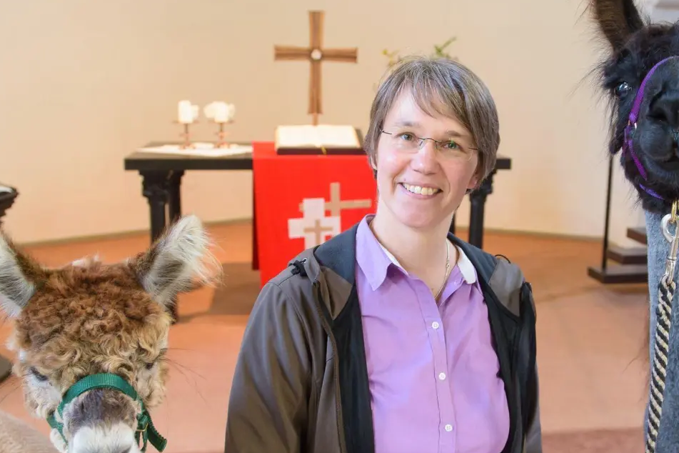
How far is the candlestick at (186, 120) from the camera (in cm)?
509.0
